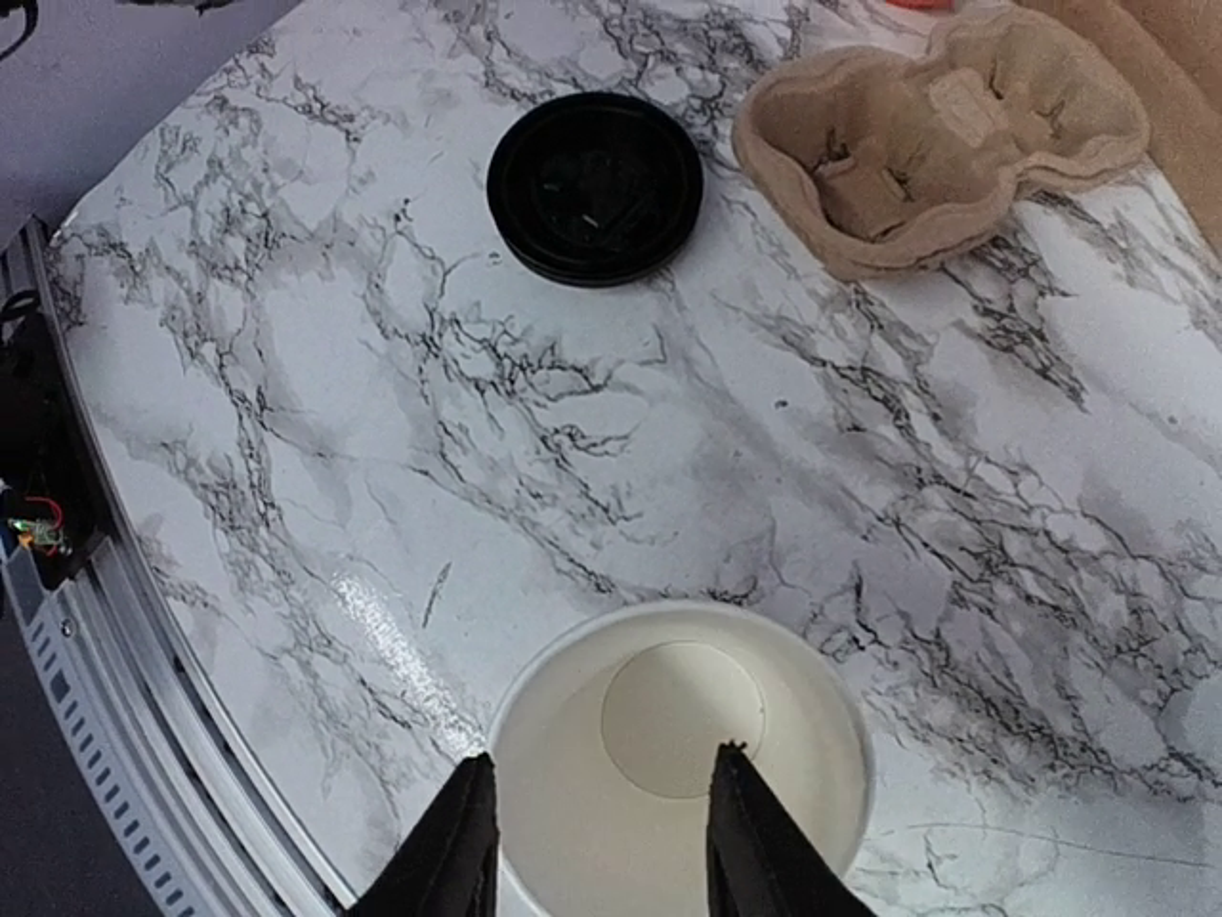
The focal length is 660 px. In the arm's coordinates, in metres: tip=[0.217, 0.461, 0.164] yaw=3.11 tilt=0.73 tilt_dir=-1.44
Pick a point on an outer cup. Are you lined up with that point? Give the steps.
Outer cup: pixel (613, 725)
Going straight down, the gripper lands at: (655, 694)
Offset right in the picture ~ -0.016 m
Offset up in the picture ~ -0.012 m
Picture right, in the arm's axes = (cos(yaw), sin(yaw)) = (cos(3.11), sin(3.11)) = (-1.000, 0.032)
Picture up, in the arm's axes = (-sin(yaw), cos(yaw)) = (-0.032, -1.000)
Move = offset right * picture right + offset up * picture up = -0.016 * (-1.000, 0.032) + (-0.012) * (-0.032, -1.000) = (0.016, 0.011) m
Target = tip + move = (0.217, 0.461) + (0.016, 0.011) = (0.233, 0.472) m
Length of the move = sqrt(0.016**2 + 0.011**2) = 0.019 m
Lined up (within 0.02 m)? 0.019 < 0.02, so yes
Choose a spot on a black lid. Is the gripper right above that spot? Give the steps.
Black lid: pixel (596, 180)
Going straight down, the gripper lands at: (655, 694)
Offset right in the picture ~ -0.016 m
Offset up in the picture ~ 0.214 m
Picture right, in the arm's axes = (cos(yaw), sin(yaw)) = (cos(3.11), sin(3.11)) = (-1.000, 0.032)
Picture up, in the arm's axes = (-sin(yaw), cos(yaw)) = (-0.032, -1.000)
Move = offset right * picture right + offset up * picture up = -0.016 * (-1.000, 0.032) + 0.214 * (-0.032, -1.000) = (0.009, -0.215) m
Target = tip + move = (0.217, 0.461) + (0.009, -0.215) = (0.226, 0.246) m
Length of the move = sqrt(0.009**2 + (-0.215)**2) = 0.215 m
Lined up (within 0.02 m)? 0.215 >= 0.02, so no
